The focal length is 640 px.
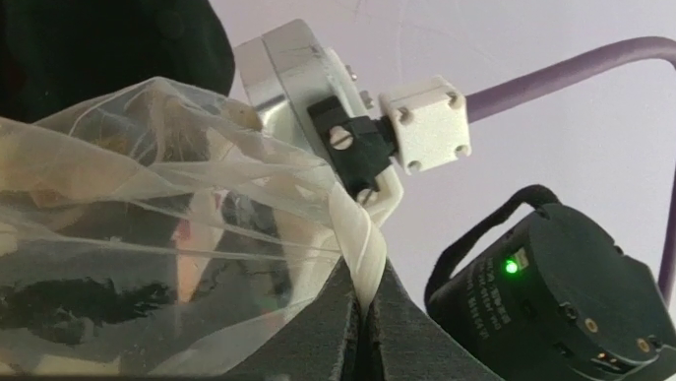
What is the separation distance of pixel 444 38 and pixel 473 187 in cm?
18.0

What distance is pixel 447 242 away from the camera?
78.4cm

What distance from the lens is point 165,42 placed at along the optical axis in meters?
0.360

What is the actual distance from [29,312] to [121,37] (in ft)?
0.607

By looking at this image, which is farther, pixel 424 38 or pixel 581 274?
pixel 424 38

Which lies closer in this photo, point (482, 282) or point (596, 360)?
point (596, 360)

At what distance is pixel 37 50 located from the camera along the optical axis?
1.128 feet

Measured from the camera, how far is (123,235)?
0.700 ft

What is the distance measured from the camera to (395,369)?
80mm

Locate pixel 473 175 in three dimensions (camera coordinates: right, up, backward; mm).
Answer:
(162, 18, -752)

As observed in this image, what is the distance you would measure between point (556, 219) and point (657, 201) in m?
0.635

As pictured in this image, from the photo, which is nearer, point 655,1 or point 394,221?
point 655,1

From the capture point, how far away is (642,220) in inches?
29.92

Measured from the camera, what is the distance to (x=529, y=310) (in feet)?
0.591

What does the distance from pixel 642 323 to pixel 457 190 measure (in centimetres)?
57.8

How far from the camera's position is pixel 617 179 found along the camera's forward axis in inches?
29.25

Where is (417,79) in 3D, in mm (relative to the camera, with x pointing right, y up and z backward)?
(91, 126, -719)
